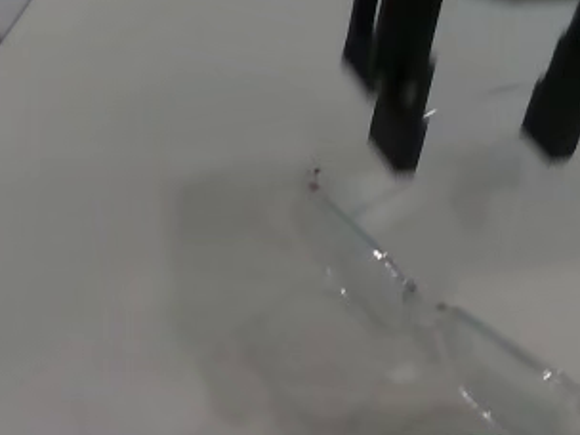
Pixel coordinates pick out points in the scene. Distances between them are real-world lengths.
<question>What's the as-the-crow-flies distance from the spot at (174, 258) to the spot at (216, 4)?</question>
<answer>0.169 m</answer>
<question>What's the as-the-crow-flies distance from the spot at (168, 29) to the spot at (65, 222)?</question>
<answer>0.133 m</answer>
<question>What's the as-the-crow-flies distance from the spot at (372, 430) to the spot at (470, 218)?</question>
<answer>0.108 m</answer>
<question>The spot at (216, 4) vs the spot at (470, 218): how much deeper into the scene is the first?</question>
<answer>0.117 m</answer>
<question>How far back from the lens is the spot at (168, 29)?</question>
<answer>0.598 m</answer>
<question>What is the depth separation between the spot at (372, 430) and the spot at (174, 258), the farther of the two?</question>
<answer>0.067 m</answer>
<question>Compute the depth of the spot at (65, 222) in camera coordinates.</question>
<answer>0.516 m</answer>
